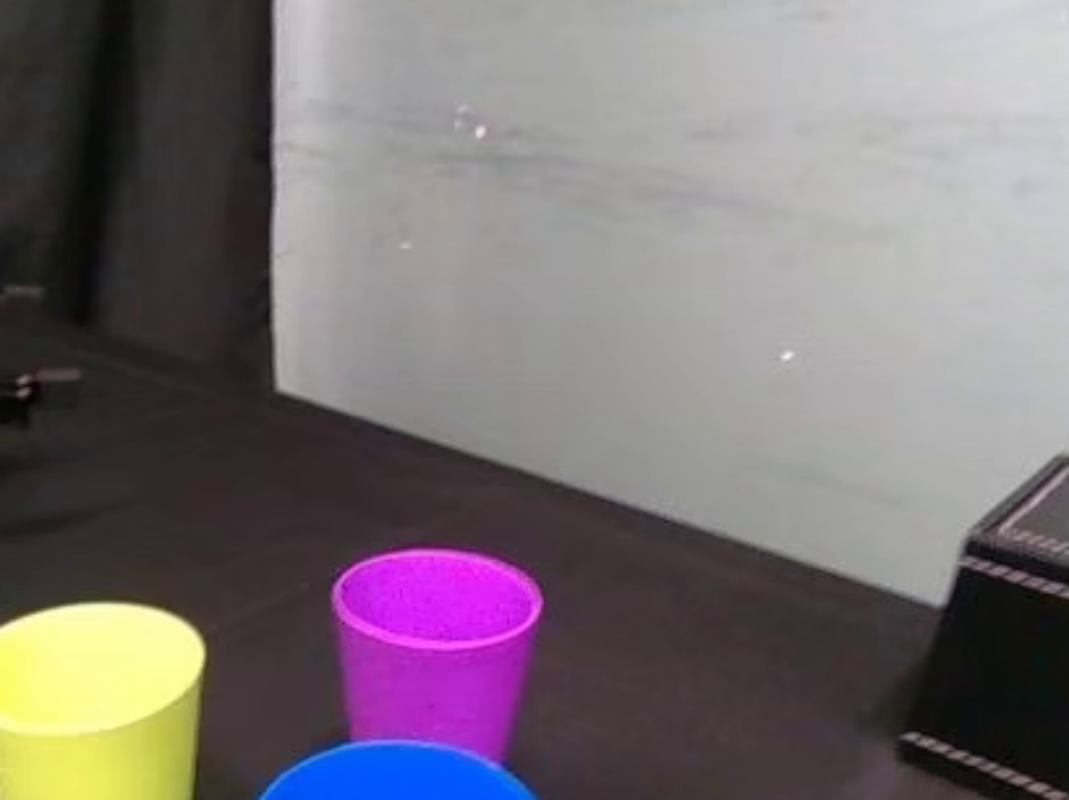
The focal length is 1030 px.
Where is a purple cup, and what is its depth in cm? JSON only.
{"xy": [476, 607], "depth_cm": 34.8}
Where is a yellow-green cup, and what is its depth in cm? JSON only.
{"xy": [82, 696], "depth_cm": 30.3}
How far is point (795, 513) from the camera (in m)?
0.808
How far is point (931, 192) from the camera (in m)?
0.679
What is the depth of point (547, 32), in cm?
84.1
